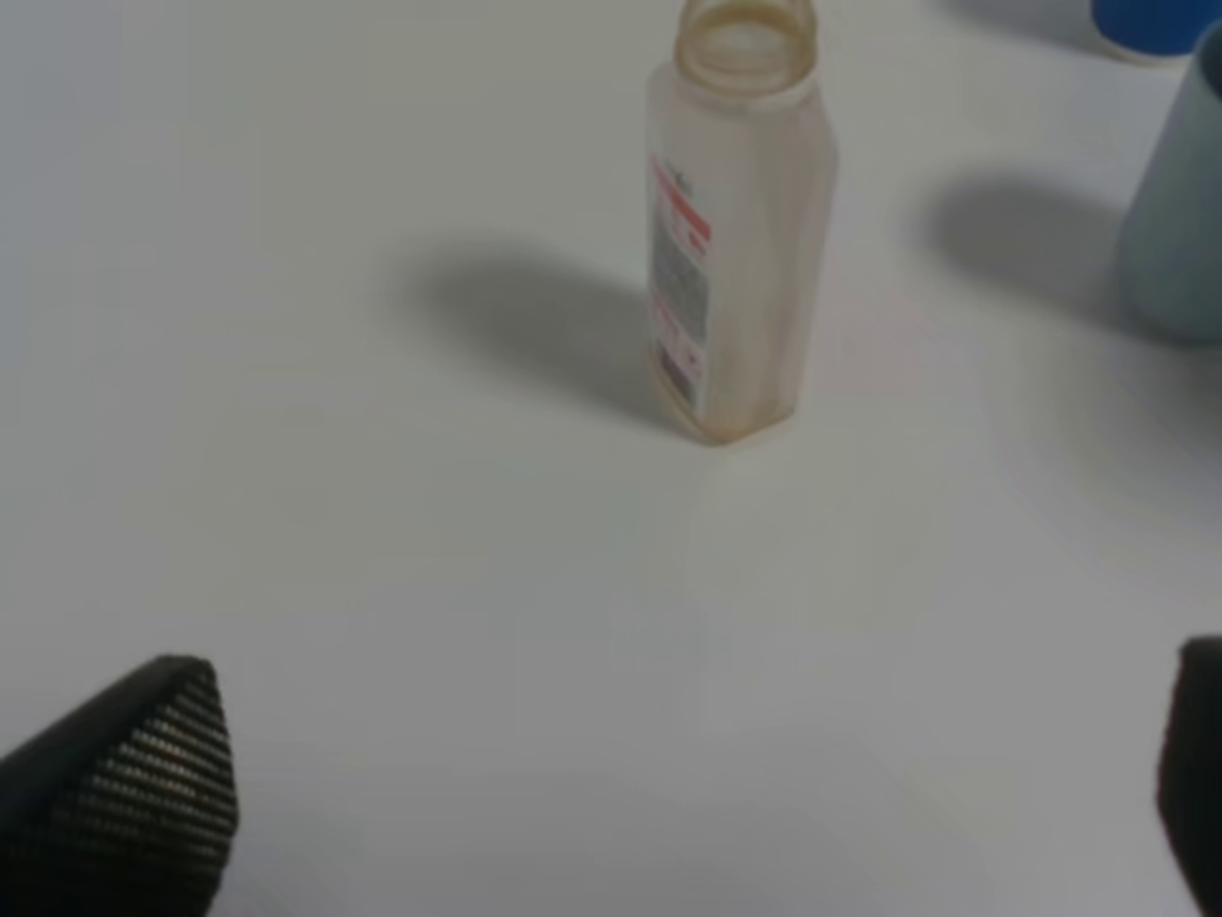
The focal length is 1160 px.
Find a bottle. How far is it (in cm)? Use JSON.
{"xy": [736, 230], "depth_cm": 31.4}
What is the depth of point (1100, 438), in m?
0.388
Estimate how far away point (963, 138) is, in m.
0.490
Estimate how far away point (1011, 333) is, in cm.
42.0
